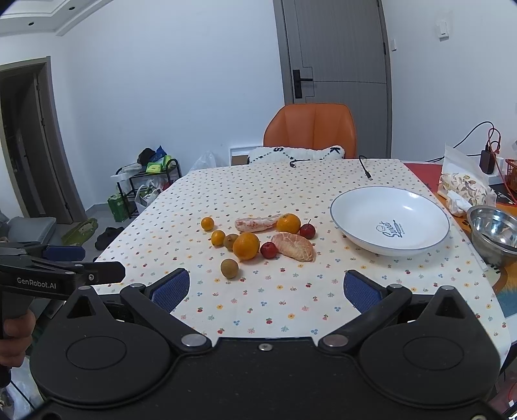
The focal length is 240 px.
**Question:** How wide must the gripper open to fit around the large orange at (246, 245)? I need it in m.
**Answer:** 0.036 metres

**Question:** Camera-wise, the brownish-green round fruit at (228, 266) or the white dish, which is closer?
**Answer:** The brownish-green round fruit

